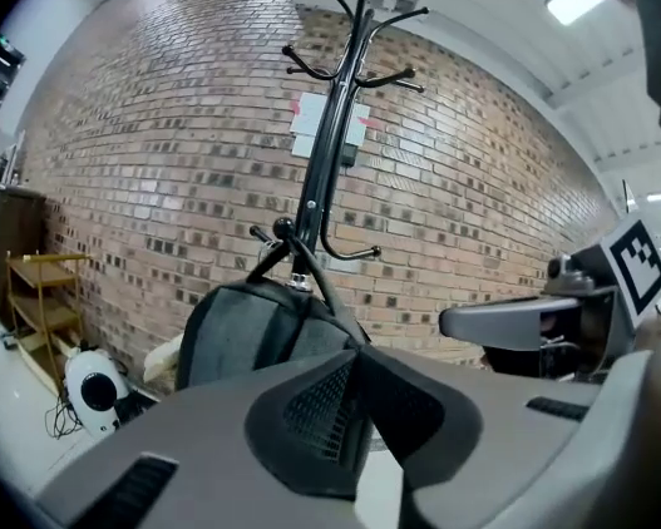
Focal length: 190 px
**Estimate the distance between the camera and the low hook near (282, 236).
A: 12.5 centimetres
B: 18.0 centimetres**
B: 18.0 centimetres

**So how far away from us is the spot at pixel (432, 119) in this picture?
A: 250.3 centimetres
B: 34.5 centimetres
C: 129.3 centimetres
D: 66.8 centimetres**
D: 66.8 centimetres

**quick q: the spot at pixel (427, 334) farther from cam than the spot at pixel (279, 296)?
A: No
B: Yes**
B: Yes

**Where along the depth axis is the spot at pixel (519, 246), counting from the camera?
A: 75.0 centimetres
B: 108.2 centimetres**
A: 75.0 centimetres

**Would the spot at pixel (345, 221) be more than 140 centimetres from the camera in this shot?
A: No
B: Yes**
A: No

